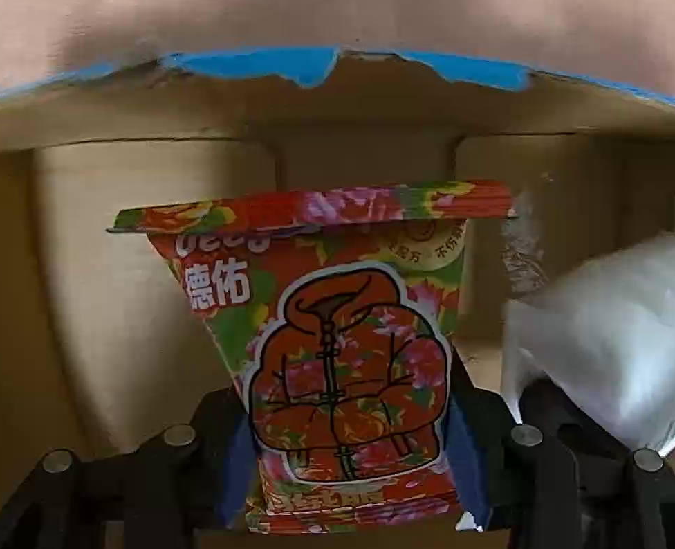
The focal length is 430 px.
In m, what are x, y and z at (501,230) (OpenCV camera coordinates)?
(0.084, -0.022, 0.205)

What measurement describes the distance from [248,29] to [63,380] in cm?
19.9

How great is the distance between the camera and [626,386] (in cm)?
9.0

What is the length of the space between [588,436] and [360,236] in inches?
3.16

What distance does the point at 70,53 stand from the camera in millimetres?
152

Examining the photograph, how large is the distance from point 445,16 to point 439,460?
191 mm

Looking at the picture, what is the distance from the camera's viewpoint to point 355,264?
9.0 cm

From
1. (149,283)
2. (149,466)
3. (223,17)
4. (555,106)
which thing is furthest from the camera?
(149,283)

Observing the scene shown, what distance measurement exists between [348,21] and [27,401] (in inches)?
9.13

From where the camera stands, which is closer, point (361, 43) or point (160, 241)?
point (160, 241)

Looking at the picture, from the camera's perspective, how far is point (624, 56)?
194 mm

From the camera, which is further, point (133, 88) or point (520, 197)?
point (520, 197)

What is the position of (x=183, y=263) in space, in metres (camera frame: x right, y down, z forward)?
(-0.034, -0.002, 0.088)

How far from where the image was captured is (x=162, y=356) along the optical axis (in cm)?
19.8

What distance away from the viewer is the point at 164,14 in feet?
0.51

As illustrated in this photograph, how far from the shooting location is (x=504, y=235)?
0.21 metres

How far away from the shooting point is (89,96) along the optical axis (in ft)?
0.24

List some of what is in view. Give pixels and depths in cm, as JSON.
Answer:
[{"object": "red floral soft pack", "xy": [345, 338], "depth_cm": 9.3}]
